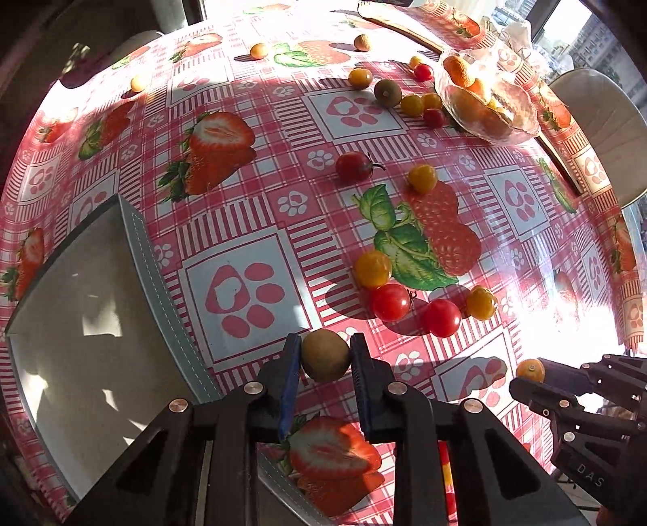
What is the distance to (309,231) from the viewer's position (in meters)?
0.16

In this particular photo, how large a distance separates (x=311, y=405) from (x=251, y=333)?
5.6 centimetres

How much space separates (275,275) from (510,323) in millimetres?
179

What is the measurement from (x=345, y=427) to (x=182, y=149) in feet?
0.78

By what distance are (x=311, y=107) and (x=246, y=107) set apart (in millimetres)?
57

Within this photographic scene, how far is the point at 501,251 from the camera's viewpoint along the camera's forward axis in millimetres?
166

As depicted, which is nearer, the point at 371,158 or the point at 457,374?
the point at 457,374

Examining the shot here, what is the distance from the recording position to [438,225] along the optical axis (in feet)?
0.54

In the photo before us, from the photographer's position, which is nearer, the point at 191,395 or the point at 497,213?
the point at 191,395

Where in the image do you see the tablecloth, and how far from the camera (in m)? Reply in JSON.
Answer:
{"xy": [283, 178], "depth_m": 0.162}

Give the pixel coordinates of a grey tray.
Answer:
(81, 324)

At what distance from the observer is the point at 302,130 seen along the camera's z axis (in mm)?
173

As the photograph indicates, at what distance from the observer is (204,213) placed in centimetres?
15.2

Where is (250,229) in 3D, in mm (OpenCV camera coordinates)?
(-49, -30, 153)

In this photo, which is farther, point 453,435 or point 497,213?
point 497,213

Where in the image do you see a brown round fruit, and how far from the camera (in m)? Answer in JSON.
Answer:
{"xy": [326, 360], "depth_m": 0.113}

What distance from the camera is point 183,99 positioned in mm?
175

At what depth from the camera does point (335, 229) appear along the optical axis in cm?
15.8

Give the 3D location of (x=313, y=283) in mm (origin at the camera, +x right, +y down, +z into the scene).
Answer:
(-7, 4, 150)

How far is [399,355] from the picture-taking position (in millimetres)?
145
